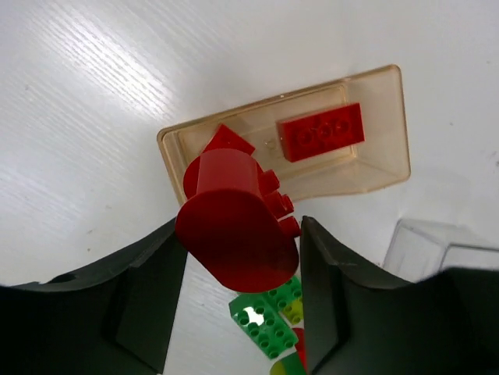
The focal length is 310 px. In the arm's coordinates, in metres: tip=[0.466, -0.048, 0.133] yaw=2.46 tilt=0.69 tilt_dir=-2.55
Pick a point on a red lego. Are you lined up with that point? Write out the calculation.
Red lego: at (314, 134)
Spot straight below the gripper: (237, 224)
Gap right in the picture ≈ 0.079 m
Gap up in the picture ≈ 0.038 m
Picture right, in the arm's axes = (cos(yaw), sin(yaw)) = (cos(2.46), sin(2.46)) = (-0.777, 0.630)
Picture up, in the arm's axes = (-sin(yaw), cos(yaw)) = (-0.630, -0.777)
Move = gap right * picture right + gap up * picture up = 0.079 * (-0.777, 0.630) + 0.038 * (-0.630, -0.777) = (-0.085, 0.020) m
New position = tip + move = (0.466, -0.048) + (-0.085, 0.020) = (0.381, -0.028) m
Length of the move = sqrt((-0.085)^2 + 0.020^2) = 0.087 m
Lined up (within 0.02 m)? 0.087 >= 0.02, so no
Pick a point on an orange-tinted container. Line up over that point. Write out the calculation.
Orange-tinted container: at (371, 164)
Spot straight below the gripper: (237, 224)
Gap right in the picture ≈ 0.145 m
Gap up in the picture ≈ 0.010 m
Picture right, in the arm's axes = (cos(yaw), sin(yaw)) = (cos(2.46), sin(2.46)) = (-0.777, 0.630)
Picture up, in the arm's axes = (-sin(yaw), cos(yaw)) = (-0.630, -0.777)
Move = gap right * picture right + gap up * picture up = 0.145 * (-0.777, 0.630) + 0.010 * (-0.630, -0.777) = (-0.119, 0.084) m
New position = tip + move = (0.466, -0.048) + (-0.119, 0.084) = (0.347, 0.036) m
Length of the move = sqrt((-0.119)^2 + 0.084^2) = 0.146 m
Lined up before the move (within 0.02 m)? 0.146 >= 0.02, so no
